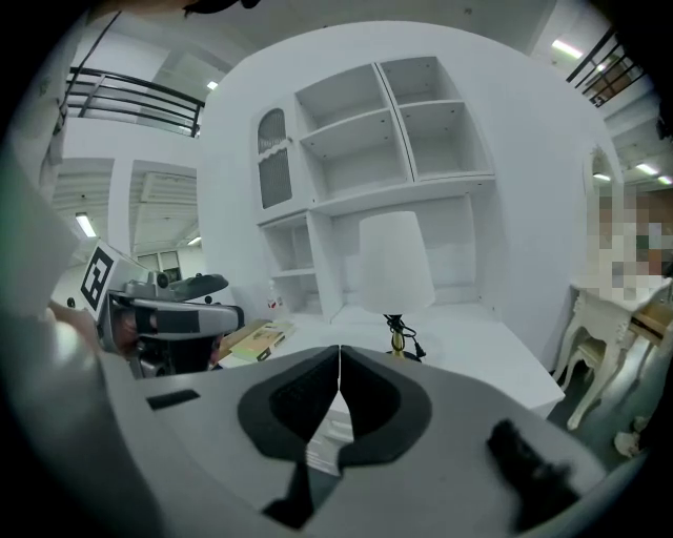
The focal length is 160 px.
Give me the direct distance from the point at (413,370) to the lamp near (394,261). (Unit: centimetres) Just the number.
22.5
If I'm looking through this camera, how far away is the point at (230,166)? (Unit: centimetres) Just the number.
109.9
